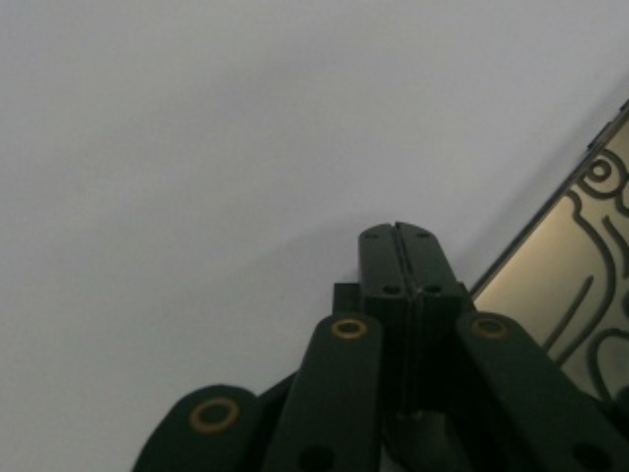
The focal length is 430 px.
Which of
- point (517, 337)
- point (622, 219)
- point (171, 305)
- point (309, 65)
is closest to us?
point (517, 337)

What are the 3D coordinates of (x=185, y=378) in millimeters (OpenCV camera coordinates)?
(-32, 36, 110)

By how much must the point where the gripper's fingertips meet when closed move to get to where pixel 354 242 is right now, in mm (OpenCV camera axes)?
(-7, -6, 6)

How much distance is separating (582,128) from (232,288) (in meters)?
0.114

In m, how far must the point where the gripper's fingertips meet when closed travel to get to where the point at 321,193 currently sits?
0.028

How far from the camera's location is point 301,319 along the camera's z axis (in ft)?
0.369

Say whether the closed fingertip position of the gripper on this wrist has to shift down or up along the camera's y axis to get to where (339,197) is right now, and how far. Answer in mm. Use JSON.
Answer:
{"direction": "up", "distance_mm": 19}

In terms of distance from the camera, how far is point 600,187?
0.091 metres

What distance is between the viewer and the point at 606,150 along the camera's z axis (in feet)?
0.308

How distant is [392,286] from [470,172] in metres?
0.063

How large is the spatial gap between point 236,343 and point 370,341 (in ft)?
0.182

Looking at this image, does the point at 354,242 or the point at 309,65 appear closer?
the point at 354,242

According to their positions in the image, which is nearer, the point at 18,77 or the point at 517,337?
the point at 517,337

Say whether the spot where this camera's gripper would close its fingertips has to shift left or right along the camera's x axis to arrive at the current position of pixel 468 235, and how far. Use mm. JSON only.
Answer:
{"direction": "right", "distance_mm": 24}

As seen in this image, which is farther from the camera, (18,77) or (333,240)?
(18,77)

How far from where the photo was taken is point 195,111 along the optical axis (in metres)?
0.138

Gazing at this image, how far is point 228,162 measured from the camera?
5.15 inches

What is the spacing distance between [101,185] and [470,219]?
0.109 m

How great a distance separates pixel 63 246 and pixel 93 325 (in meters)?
0.026

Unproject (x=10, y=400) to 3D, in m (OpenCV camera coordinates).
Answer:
(-0.076, 0.041, 0.113)

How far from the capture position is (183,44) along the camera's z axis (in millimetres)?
148

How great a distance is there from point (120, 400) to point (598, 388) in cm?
11.0

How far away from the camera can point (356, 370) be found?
60mm

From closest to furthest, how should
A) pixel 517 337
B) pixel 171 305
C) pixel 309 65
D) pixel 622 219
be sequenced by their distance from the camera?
pixel 517 337
pixel 622 219
pixel 171 305
pixel 309 65

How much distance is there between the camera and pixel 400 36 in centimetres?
14.1

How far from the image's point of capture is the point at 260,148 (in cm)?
13.1

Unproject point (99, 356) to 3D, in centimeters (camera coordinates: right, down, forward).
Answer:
(-5.5, 3.1, 11.4)
